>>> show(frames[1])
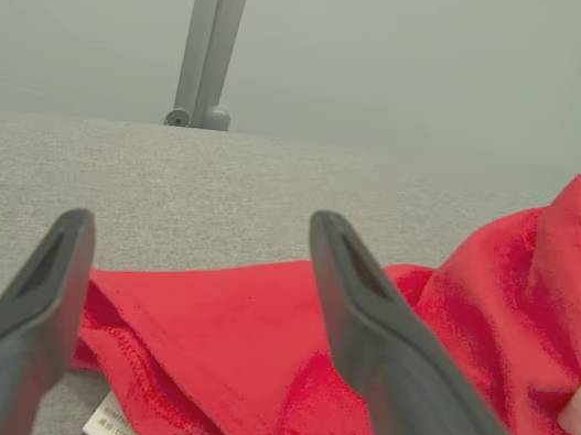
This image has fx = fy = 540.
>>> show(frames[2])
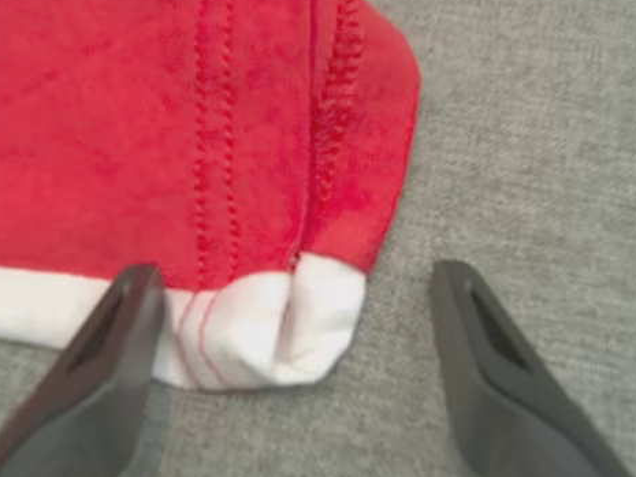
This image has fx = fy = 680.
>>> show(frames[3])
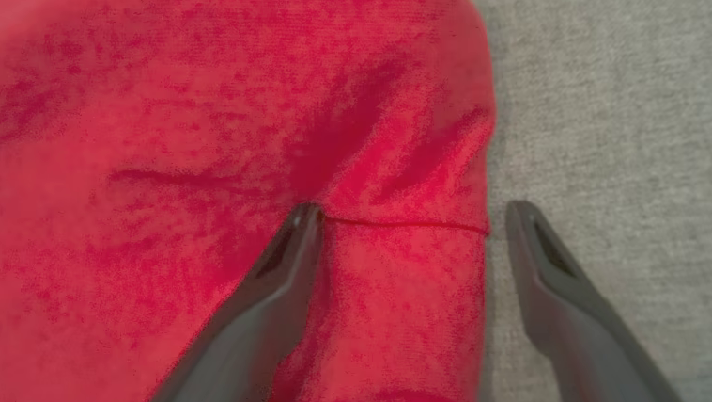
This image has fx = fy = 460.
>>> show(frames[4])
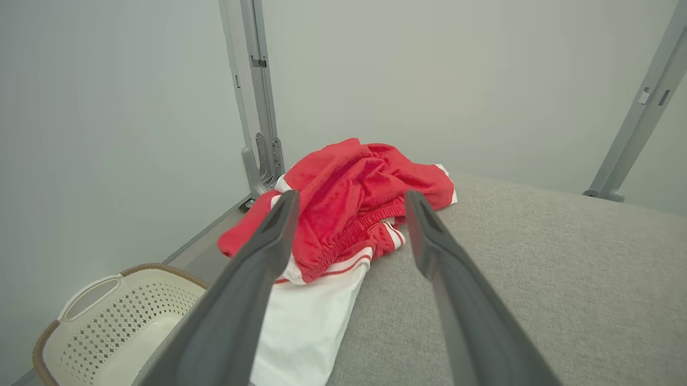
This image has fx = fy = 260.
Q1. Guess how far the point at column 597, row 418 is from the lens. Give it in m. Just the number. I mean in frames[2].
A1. 0.093

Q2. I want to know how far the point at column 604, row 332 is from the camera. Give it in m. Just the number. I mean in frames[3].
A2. 0.067

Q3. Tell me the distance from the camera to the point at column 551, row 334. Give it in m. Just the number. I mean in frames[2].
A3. 0.098

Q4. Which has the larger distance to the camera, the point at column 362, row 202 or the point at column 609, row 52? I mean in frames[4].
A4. point at column 609, row 52

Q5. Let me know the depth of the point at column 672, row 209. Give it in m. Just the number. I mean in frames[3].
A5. 0.083

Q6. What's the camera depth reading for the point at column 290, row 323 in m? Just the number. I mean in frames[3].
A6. 0.085

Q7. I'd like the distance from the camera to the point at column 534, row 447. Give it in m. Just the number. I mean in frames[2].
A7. 0.075

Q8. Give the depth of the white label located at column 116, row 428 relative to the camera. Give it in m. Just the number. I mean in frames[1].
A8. 0.197

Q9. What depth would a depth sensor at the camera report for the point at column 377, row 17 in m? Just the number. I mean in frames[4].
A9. 0.575

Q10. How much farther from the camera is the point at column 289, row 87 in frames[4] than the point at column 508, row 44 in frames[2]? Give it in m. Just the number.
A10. 0.603

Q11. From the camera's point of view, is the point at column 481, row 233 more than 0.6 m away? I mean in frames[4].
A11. No.

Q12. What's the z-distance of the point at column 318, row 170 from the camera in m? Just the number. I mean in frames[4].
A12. 0.272

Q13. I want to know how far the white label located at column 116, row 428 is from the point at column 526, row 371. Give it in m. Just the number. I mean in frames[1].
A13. 0.157

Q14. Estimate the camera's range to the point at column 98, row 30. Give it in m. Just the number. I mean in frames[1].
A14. 0.620

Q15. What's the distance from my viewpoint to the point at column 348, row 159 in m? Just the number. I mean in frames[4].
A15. 0.287

